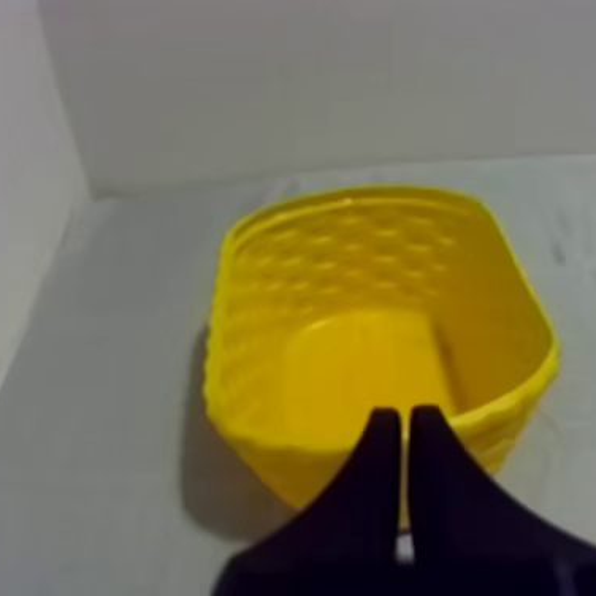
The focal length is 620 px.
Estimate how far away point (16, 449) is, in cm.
42.1
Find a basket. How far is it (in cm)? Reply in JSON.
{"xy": [332, 238], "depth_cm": 47.7}
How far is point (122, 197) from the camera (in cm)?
71.3
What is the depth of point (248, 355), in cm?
41.4
